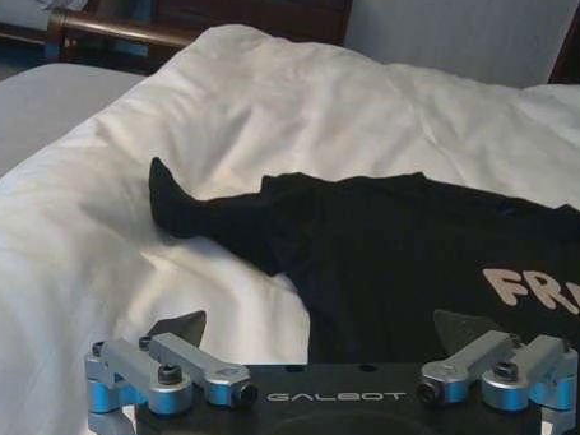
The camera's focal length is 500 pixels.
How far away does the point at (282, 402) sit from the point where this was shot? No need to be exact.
Depth: 130 mm.
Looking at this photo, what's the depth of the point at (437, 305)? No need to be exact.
The depth is 377 mm.
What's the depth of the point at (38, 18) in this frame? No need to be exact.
Approximately 2658 mm.
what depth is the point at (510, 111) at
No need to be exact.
I'd estimate 1143 mm.
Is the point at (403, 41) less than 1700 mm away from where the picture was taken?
no
